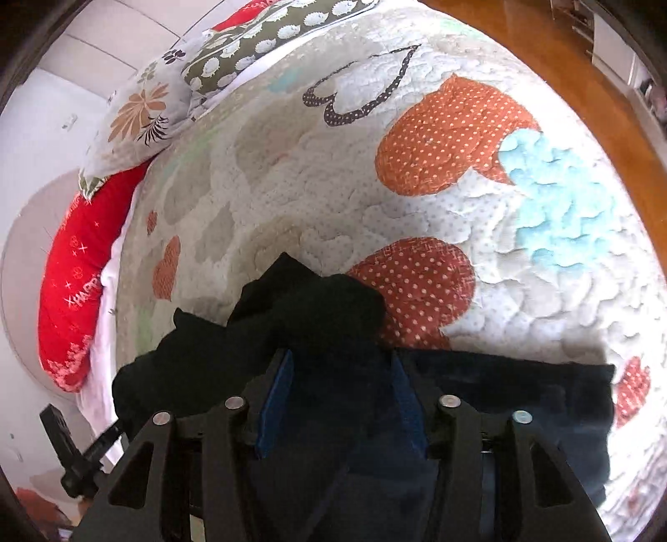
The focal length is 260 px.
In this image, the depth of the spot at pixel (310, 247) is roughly seventeen centimetres.
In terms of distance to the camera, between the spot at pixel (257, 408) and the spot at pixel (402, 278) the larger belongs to the spot at pixel (402, 278).
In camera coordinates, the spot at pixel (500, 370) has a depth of ten centimetres.
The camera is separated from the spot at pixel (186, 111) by thirty-nine centimetres.
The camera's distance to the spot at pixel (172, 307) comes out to twenty-six centimetres.
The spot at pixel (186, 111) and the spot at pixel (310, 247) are fifty-four centimetres apart.
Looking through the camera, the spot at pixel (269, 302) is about sixteen centimetres away.
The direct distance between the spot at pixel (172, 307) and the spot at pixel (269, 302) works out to eighteen centimetres.
